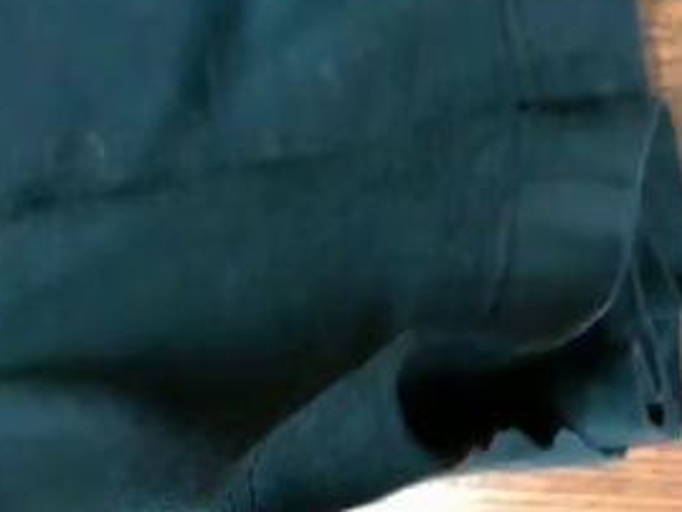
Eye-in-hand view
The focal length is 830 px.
**How far off is the bunched hem at x=561, y=345 from whoever took this picture, in centimeters?**
It's 16.4 cm away.

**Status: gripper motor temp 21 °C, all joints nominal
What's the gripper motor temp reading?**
The gripper motor is at 21 °C.

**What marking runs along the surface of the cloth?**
There are seam or crease lines running across it, plus a few small pale specks.

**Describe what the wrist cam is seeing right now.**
A dark teal-blue piece of fabric fills most of the view, with its edge curled and bunched toward the lower right. A light brown wood-look surface shows at the right side and bottom right corner. The image is fairly blurry.

**How far away does the spot at x=249, y=384 sit from the point where this was shot, in centimeters?**
Roughly 20.5 cm.

**Can you tell me which is farther away, the spot at x=8, y=277 or the spot at x=675, y=105?**
The farther one is the spot at x=8, y=277.

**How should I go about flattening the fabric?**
Pinch the curled edge at the lower right gently, then pull it outward slowly so the folds open up without dragging the rest.

**How far does the camera sit from the spot at x=472, y=313, in centimeters?**
I'd estimate 17.4 cm.

